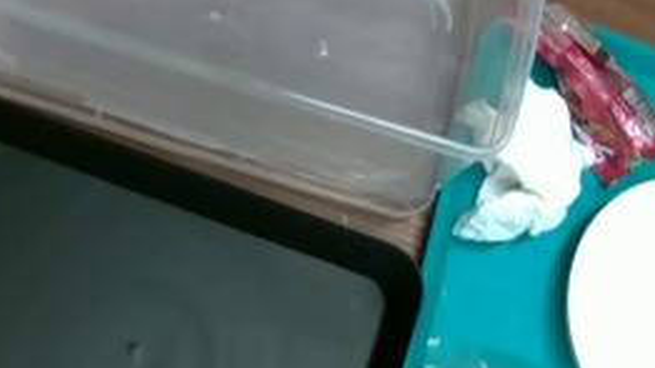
<question>Give me the depth of point (6, 31). (Unit: m) Round it.</question>
<answer>0.41 m</answer>
<question>How far does point (383, 211) sit from point (116, 86) (m)? Round it.</question>
<answer>0.17 m</answer>
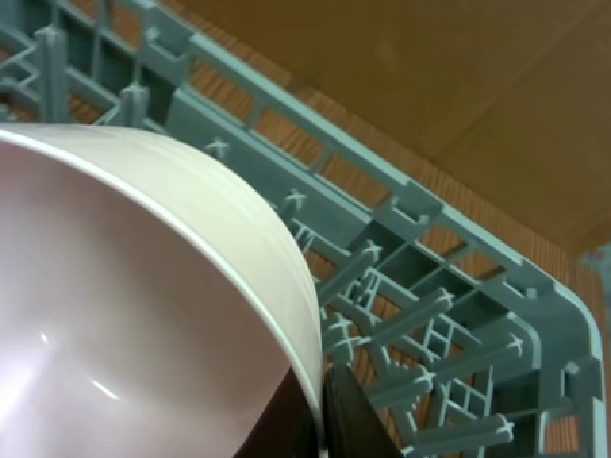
<question>Give me the depth of point (268, 99). (Unit: m) Round it.</question>
<answer>0.27 m</answer>
<question>How far does point (268, 99) sit from point (212, 385) (m)? Round it.</question>
<answer>0.18 m</answer>
